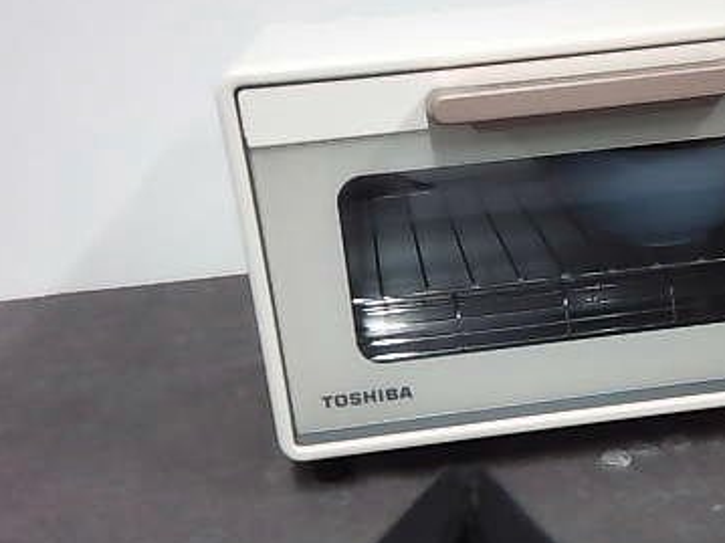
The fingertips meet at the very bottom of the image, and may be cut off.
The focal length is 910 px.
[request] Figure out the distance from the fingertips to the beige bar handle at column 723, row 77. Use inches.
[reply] 11.1
